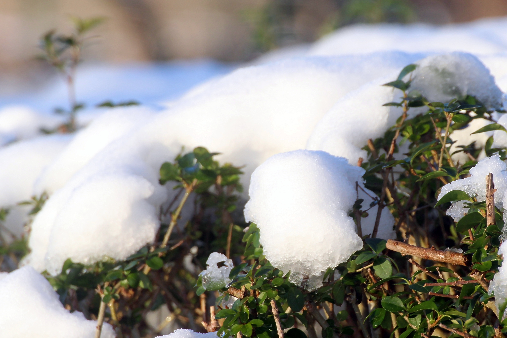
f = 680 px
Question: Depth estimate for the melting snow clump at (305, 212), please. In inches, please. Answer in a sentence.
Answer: It's roughly 21.6 inches from the lens.

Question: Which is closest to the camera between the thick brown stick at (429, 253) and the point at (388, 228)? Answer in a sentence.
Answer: The thick brown stick at (429, 253) is the nearer one.

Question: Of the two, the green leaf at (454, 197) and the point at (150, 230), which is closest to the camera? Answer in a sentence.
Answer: I'd say the green leaf at (454, 197).

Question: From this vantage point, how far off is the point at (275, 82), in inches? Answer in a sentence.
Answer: The depth is 30.3 inches.

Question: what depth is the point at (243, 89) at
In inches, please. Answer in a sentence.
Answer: It's roughly 30.6 inches from the lens.

